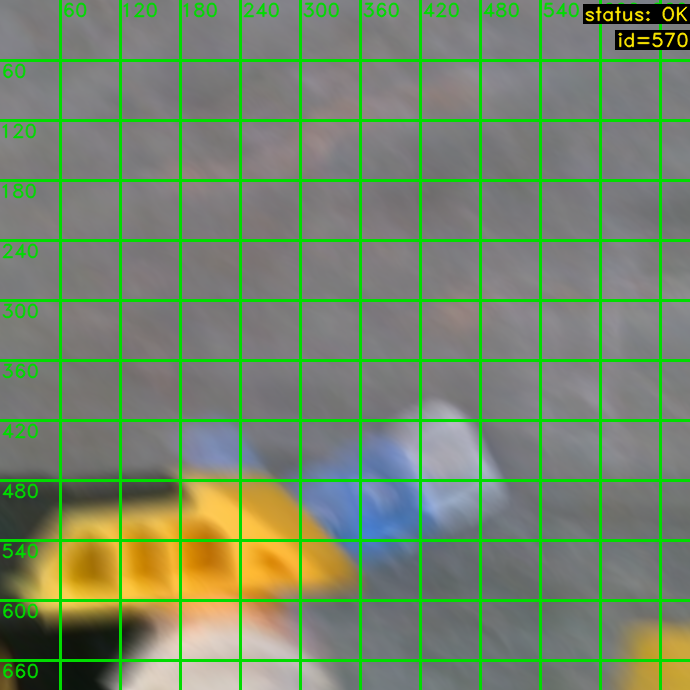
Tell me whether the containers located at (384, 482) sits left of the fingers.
No.
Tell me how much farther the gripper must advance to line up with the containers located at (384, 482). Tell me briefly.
To be level with the containers located at (384, 482), the gripper must still advance 212 millimeters.
